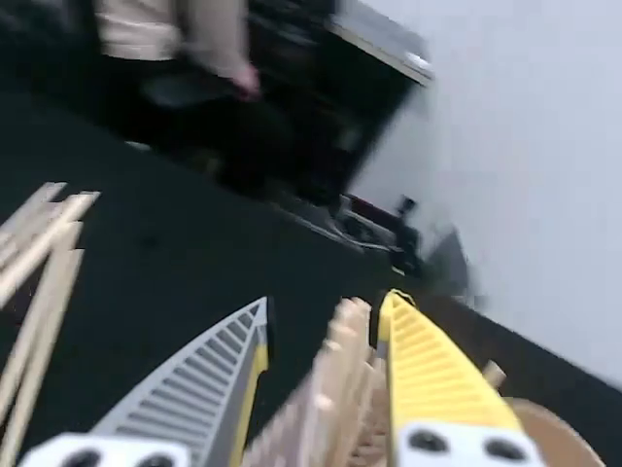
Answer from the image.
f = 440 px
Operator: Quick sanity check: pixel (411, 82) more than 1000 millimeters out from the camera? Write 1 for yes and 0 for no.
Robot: 1
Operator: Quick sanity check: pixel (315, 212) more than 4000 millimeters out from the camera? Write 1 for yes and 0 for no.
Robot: 0
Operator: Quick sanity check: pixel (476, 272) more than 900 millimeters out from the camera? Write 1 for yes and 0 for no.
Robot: 1
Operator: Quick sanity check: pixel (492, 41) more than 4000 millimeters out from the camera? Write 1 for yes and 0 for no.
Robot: 0
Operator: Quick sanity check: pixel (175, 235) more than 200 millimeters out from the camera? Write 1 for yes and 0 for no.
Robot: 1
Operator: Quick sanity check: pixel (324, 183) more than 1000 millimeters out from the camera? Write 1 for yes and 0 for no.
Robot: 1
